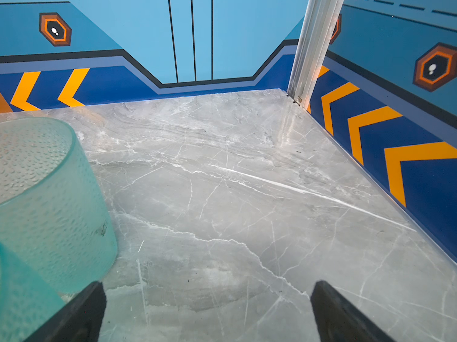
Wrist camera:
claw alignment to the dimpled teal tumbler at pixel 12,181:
Left 13.6 centimeters; up 2.0 centimeters.
